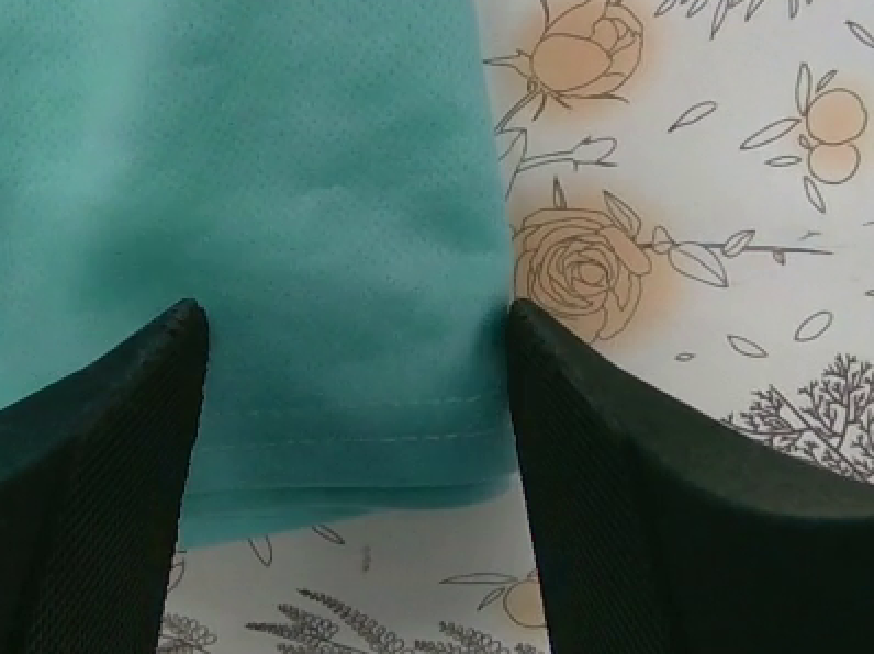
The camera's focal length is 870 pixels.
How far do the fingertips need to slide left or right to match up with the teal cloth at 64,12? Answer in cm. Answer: left: 5
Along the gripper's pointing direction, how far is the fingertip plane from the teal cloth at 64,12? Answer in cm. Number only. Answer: 4
